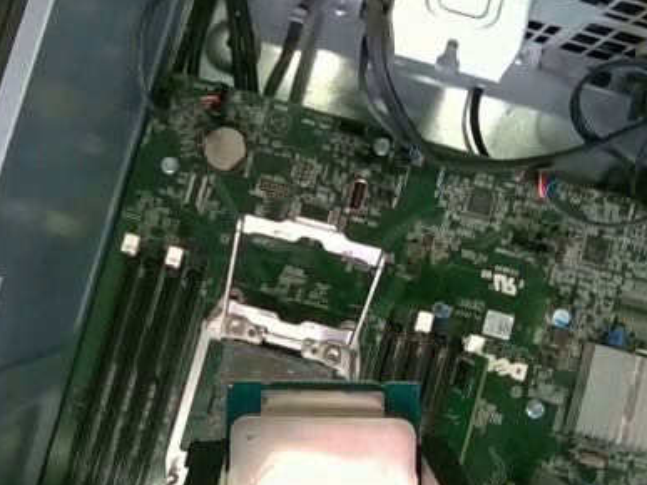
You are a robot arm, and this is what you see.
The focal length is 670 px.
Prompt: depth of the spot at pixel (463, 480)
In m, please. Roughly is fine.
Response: The spot at pixel (463, 480) sits about 0.14 m away.

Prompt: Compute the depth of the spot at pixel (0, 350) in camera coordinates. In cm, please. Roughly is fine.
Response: 22 cm from the camera.

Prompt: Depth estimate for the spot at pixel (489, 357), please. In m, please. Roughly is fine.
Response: Its depth is about 0.32 m.

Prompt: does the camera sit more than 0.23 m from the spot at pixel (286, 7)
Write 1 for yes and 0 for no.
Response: 1

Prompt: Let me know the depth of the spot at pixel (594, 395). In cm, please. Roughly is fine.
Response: 31 cm from the camera.

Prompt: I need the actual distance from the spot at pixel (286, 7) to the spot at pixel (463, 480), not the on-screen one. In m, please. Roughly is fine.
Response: roughly 0.26 m

